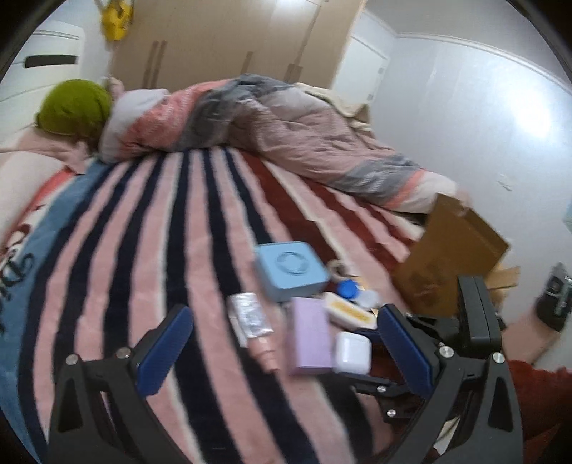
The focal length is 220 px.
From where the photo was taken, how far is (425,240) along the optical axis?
30.3cm

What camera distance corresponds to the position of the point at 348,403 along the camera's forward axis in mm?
178

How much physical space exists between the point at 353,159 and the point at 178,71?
1729 mm

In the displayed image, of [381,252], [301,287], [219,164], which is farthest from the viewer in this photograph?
[219,164]

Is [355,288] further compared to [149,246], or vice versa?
[355,288]

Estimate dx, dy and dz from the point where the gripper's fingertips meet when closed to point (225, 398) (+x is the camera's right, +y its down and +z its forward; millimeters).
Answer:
(-53, 107, 24)

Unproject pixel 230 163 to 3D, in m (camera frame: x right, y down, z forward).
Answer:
(-0.164, -0.236, 0.616)

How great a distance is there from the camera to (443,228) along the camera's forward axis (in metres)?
0.264

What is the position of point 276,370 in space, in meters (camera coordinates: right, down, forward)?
(-0.007, 0.126, 0.188)

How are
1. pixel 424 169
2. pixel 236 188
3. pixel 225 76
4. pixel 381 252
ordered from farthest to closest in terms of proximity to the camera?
pixel 225 76 > pixel 424 169 > pixel 236 188 > pixel 381 252

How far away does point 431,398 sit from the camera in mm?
43

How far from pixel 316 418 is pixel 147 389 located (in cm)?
17.7

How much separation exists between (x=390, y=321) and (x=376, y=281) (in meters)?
0.273

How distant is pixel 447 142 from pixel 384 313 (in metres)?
2.542

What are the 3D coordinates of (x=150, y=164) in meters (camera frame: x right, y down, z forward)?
(-0.348, -0.200, 0.466)

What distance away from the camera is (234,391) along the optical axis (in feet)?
0.534

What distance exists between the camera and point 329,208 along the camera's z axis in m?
0.521

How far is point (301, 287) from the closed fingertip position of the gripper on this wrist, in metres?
0.132

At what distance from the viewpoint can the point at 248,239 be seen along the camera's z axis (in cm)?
34.1

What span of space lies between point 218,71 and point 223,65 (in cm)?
7.2

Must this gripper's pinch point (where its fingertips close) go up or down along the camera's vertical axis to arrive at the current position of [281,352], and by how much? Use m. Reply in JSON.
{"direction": "down", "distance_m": 0.083}

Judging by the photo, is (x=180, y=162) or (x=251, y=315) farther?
(x=180, y=162)

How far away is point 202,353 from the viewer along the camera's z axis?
0.600ft

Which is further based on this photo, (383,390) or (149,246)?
(149,246)

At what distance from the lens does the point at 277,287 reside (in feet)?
0.808

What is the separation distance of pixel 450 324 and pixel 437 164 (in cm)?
239.0

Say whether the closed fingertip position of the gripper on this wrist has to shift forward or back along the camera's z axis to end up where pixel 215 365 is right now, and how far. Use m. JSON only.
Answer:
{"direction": "forward", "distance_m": 0.047}
